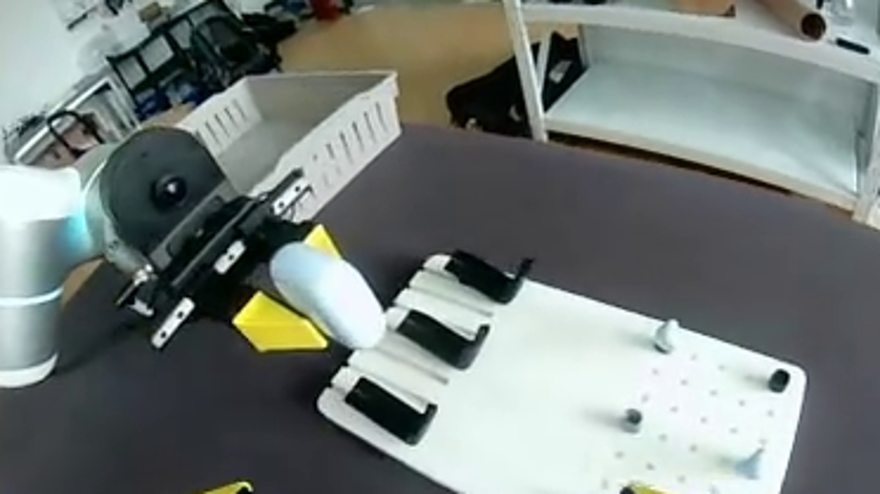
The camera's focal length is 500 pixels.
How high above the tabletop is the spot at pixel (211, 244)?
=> 14.5cm
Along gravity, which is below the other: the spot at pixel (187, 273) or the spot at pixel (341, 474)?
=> The spot at pixel (341, 474)
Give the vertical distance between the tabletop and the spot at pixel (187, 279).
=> 13.9cm
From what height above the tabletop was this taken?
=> 28.2cm
